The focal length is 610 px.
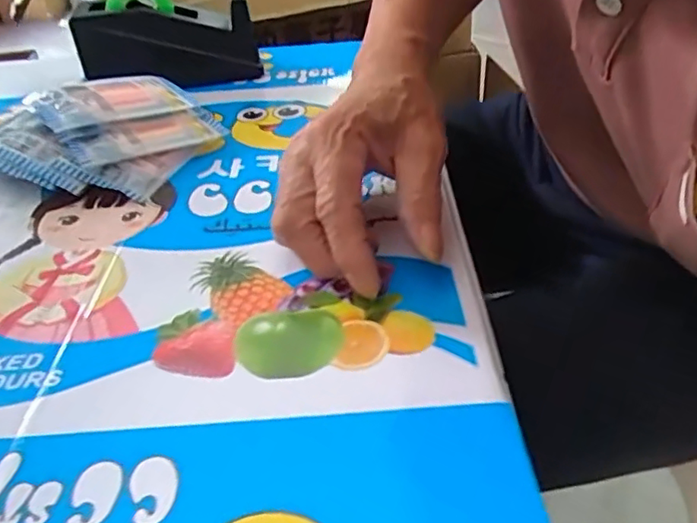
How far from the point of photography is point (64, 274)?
33.3 cm

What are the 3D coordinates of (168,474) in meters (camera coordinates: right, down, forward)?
(-0.066, 0.079, 0.225)

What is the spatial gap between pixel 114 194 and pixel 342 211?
0.603 ft

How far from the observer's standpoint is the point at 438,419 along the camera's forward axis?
9.37 inches

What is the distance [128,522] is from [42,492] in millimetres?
37

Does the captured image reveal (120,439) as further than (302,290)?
No

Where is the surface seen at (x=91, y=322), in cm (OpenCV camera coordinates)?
(-12.4, 3.0, 29.8)

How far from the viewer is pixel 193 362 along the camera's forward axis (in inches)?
10.71

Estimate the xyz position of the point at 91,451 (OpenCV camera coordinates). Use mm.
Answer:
(-99, 73, 236)

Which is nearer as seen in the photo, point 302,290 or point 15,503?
point 15,503

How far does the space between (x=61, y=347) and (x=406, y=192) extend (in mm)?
180

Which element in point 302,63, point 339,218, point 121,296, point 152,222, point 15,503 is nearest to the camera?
point 15,503

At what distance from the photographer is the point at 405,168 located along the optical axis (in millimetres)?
313

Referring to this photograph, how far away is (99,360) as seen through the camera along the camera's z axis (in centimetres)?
27.6

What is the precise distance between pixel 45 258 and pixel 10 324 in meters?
0.056

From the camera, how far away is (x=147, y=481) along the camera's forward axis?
0.223 m

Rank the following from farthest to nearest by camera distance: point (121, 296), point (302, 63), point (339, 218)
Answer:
1. point (302, 63)
2. point (121, 296)
3. point (339, 218)

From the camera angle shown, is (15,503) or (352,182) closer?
(15,503)

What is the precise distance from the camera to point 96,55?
54.2 centimetres

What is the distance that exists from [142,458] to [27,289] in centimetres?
14.1

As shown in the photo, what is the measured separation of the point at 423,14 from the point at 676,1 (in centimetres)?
18.1

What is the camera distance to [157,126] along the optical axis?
0.430 metres

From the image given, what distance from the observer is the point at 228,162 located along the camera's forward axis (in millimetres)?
429
